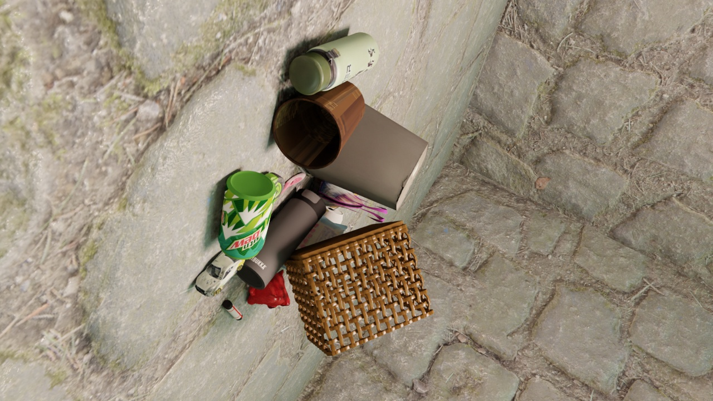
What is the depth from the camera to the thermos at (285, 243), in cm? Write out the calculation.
Edge pixels: (315, 193), (244, 282)
Real span parallel to the image plane ≈ 24.9 cm
Span in the image = √((315 - 244)² + (282 - 193)²) = 114 px
Focal length ≈ 510 px
Distance from the camera = focal length × real span / span in the image = 510 × 24.9 / 114 = 111.4 cm
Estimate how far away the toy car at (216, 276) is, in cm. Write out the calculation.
Edge pixels: (231, 258), (200, 293)
Real span parallel to the image plane ≈ 8.6 cm
Span in the image = √((231 - 200)² + (293 - 258)²) = 47 px
Distance from the camera = focal length × real span / span in the image = 510 × 8.6 / 47 = 93.3 cm
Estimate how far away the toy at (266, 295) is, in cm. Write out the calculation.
Edge pixels: (246, 299), (290, 299)
Real span parallel to the image plane ≈ 10.5 cm
Span in the image = 290 - 246 = 44 px
Distance from the camera = focal length × real span / span in the image = 510 × 10.5 / 44 = 121.7 cm
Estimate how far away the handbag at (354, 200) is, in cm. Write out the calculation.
Edge pixels: (315, 185), (386, 214)
Real span parallel to the image plane ≈ 18.6 cm
Span in the image = √((386 - 315)² + (214 - 185)²) = 77 px
Distance from the camera = focal length × real span / span in the image = 510 × 18.6 / 77 = 123.2 cm
